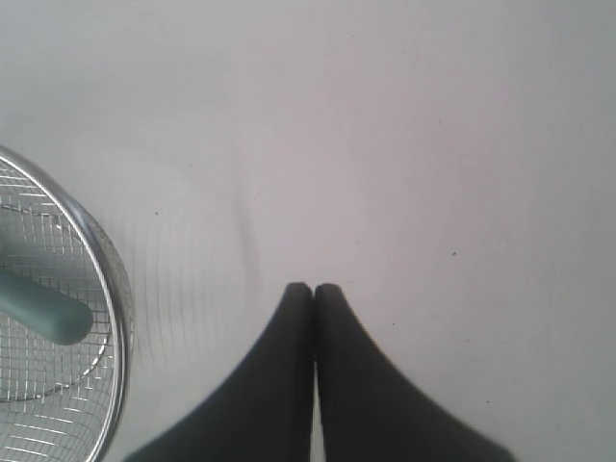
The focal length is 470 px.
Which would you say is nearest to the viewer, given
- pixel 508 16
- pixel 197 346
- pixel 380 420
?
pixel 380 420

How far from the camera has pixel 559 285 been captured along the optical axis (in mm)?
225

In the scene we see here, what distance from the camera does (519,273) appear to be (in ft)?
0.75

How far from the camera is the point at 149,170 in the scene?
26.8 cm

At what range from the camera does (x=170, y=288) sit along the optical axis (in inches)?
10.57

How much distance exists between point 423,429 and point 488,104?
19.8 cm

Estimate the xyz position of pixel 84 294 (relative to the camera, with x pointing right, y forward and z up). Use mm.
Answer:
(-128, 275, -48)

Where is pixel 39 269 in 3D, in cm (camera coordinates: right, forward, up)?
(-15.7, 28.1, -3.5)

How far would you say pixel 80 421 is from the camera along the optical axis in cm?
28.1

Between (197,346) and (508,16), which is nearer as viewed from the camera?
(508,16)

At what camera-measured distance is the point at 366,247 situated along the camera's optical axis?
0.24 metres

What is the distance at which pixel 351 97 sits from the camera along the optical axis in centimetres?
24.2

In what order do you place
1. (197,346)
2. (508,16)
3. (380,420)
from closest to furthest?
1. (380,420)
2. (508,16)
3. (197,346)

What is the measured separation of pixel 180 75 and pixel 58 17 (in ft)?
0.28

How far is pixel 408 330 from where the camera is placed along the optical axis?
24.1 centimetres

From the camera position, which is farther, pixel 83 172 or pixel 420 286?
pixel 83 172

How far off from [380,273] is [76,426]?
0.660 feet

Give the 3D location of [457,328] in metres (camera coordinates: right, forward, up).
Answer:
(0.074, 0.235, -0.059)

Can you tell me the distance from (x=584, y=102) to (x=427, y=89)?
0.230ft

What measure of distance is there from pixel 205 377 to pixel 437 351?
0.13 metres

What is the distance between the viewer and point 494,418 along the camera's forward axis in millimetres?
233

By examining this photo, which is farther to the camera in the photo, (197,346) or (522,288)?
(197,346)

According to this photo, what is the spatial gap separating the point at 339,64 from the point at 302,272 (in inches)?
4.33
